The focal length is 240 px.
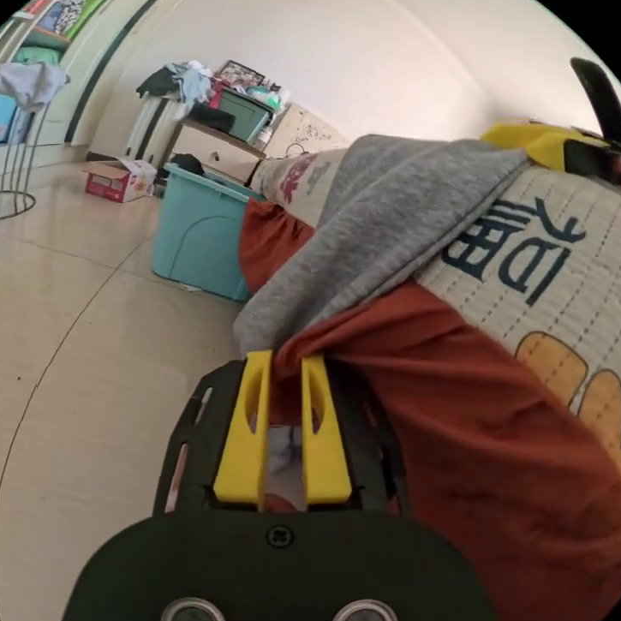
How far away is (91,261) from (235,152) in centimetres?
134.4

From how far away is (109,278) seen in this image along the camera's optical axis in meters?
0.451

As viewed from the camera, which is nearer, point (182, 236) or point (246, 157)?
point (182, 236)

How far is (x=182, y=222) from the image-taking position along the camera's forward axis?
1.835 ft

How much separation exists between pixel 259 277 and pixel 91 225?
0.682 m

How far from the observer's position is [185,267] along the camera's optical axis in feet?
2.074

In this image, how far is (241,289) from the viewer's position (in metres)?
0.739

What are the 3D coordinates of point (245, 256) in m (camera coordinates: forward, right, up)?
(0.600, -0.164, 0.142)

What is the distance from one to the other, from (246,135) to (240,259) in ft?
5.167

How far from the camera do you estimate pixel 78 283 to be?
37.0cm

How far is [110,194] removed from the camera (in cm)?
88.7

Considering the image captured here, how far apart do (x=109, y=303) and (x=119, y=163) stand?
104.4cm

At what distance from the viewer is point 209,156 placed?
135.5 cm

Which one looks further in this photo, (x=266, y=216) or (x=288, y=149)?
(x=288, y=149)

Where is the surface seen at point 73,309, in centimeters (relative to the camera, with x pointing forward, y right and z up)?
(31.5, -44.3, 2.2)

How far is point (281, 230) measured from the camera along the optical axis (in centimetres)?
53.0

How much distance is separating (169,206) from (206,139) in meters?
1.191

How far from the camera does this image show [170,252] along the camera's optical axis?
1.953ft

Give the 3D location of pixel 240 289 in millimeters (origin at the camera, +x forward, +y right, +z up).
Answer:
(738, -218, 68)

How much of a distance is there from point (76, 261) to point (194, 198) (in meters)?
0.344
